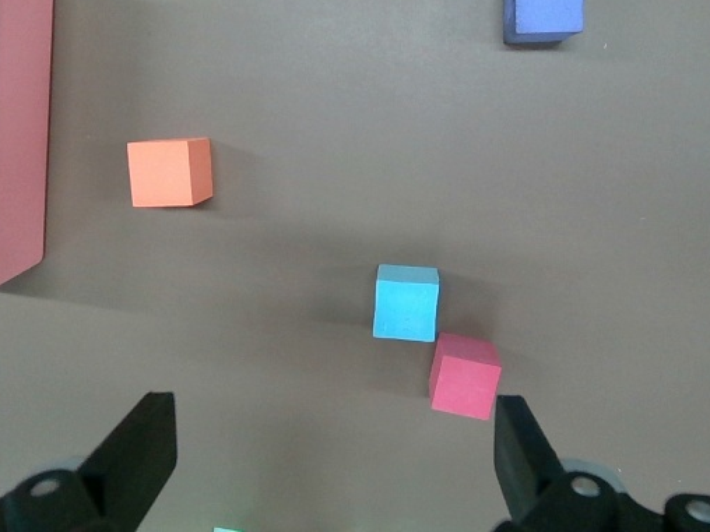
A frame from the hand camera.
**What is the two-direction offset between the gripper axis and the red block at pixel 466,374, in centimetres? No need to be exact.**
right: 10 cm and down: 14 cm

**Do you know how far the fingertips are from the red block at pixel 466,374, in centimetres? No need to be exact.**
approx. 39 cm

